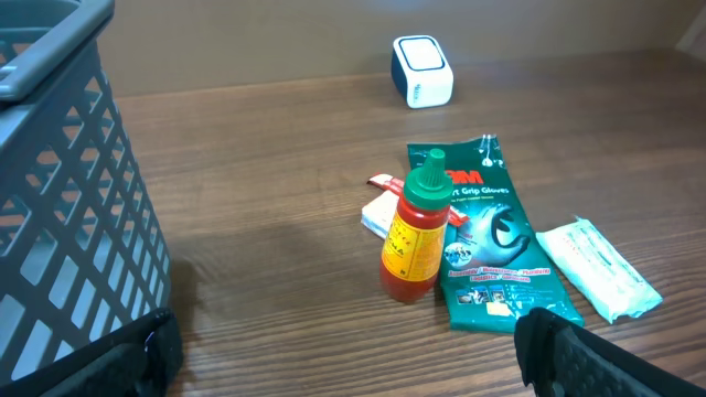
Query: The sauce bottle located at <413, 248>: how wide (millimetres)?
Result: I'd say 45 millimeters.
Query: From where this photo was taken, how far away is the packet located at <621, 293> (millimetres)?
Result: The packet located at <621, 293> sits about 366 millimeters away.
